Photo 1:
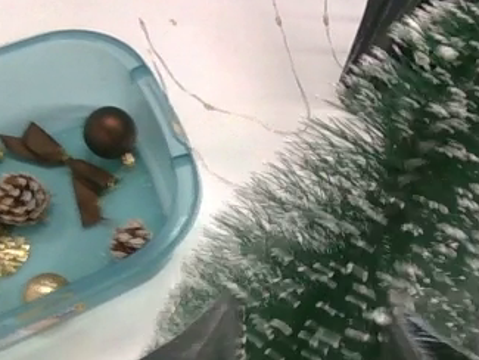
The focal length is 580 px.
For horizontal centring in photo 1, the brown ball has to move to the right.
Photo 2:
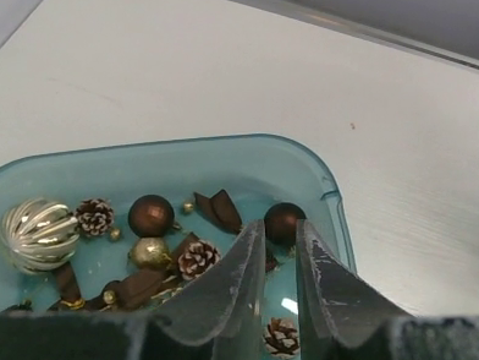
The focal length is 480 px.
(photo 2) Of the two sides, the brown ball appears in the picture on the left.
